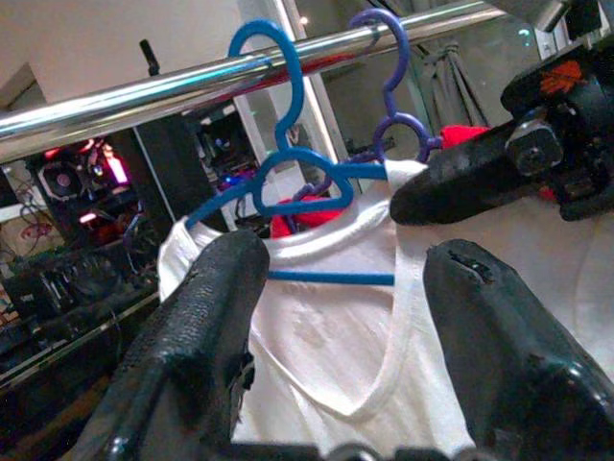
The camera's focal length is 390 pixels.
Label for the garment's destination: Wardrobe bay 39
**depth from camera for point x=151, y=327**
6 cm

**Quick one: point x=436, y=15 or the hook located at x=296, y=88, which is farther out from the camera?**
point x=436, y=15

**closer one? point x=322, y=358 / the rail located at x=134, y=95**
the rail located at x=134, y=95

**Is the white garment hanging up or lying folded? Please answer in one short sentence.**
The white garment is hanging up.

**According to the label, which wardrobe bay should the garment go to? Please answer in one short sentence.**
The garment should go to wardrobe bay 39.

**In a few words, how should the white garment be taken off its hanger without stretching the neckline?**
Ease out one shoulder at a time.

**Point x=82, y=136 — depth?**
20 cm

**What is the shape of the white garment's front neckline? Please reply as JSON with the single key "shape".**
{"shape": "V-shaped"}

